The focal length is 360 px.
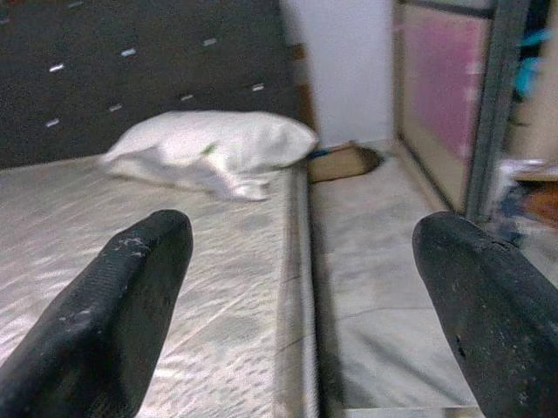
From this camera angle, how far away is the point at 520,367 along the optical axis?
0.197 feet

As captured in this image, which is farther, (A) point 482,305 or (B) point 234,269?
(B) point 234,269

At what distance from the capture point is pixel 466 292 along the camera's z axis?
2.95 inches

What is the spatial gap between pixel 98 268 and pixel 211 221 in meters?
0.83

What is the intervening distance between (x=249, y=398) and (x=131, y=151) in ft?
2.84

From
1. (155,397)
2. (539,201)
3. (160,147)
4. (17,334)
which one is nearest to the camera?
(155,397)

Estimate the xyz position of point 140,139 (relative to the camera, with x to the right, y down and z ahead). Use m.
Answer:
(-0.439, -0.212, 1.098)

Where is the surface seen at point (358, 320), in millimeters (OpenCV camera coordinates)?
(215, 319, 1008)

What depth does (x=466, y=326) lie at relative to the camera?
0.251 feet

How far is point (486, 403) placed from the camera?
0.232ft

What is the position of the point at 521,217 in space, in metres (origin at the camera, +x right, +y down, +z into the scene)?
(0.606, 0.023, 0.899)

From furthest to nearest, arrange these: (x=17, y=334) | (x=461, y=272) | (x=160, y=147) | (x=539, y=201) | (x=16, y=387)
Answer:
(x=160, y=147) > (x=539, y=201) > (x=17, y=334) > (x=461, y=272) > (x=16, y=387)

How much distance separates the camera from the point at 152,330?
0.247ft

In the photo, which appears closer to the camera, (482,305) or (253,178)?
(482,305)

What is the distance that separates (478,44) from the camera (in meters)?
0.89

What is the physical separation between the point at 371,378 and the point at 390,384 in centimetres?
4.4

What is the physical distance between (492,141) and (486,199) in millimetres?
175

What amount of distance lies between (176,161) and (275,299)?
21.22 inches

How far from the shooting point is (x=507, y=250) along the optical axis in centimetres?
7.2

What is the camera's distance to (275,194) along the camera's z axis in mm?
936

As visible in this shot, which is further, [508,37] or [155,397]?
[508,37]

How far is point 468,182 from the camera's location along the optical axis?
1.04 meters
